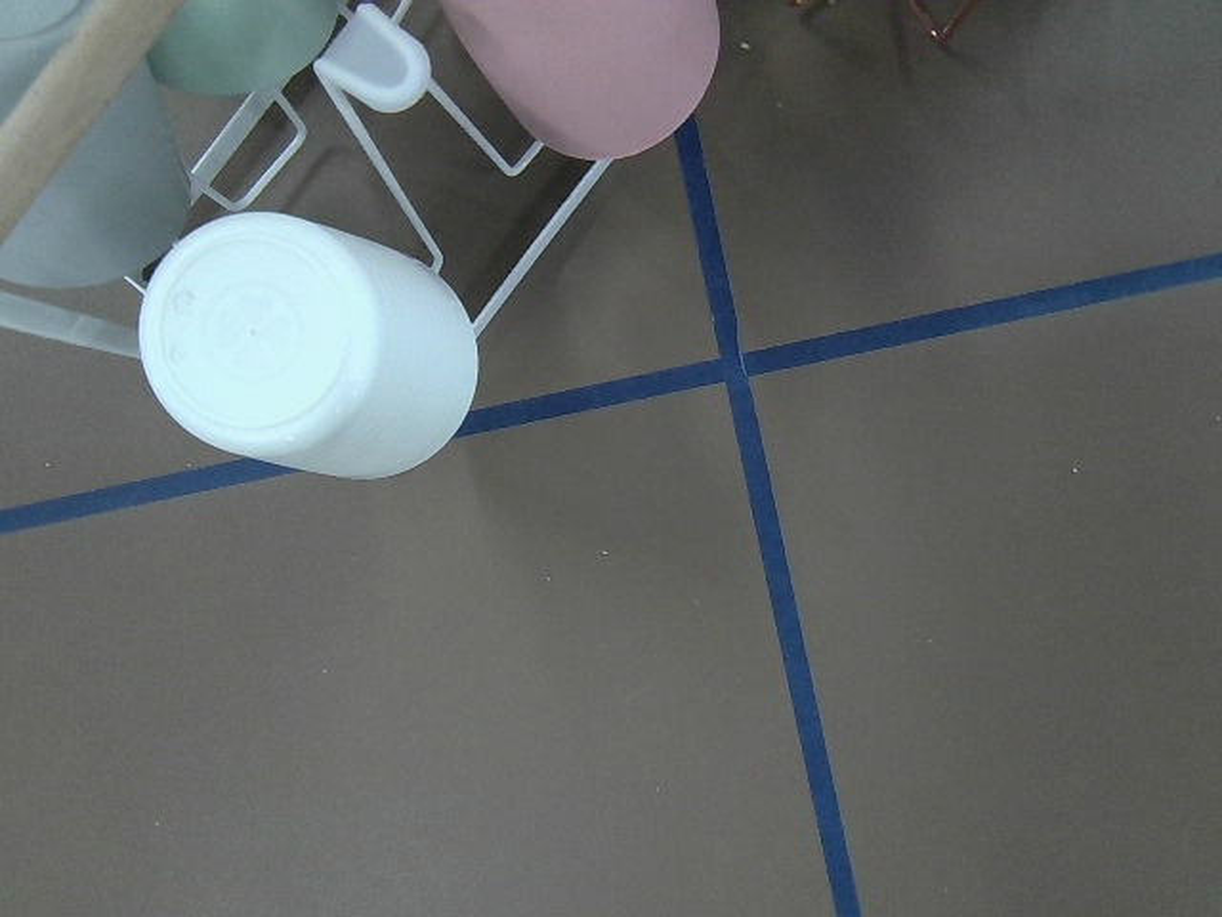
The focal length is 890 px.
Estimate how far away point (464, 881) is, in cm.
36.5
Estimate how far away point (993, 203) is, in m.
0.35
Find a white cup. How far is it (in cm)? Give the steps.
Pixel: (302, 344)
Opposite edges: (280, 462), (337, 232)
Apparent size = √((337 − 280)² + (462 − 232)²) = 237 px
Actual size ≈ 5.5 cm
Distance = focal length × actual size ÷ apparent size = 890 × 5.5 ÷ 237 = 20.7 cm
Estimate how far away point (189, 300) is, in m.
0.20
